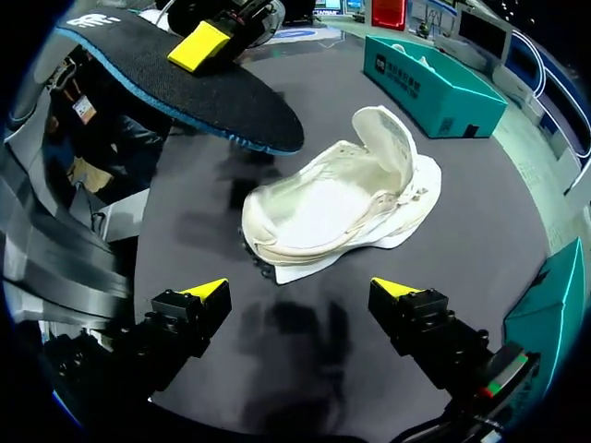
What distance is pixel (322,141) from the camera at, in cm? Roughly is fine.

34

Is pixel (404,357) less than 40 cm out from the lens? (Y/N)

Y

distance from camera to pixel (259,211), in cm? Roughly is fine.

15

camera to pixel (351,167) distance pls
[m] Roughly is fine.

0.21

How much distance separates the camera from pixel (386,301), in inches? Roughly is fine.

4

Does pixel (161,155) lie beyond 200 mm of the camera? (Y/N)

Y

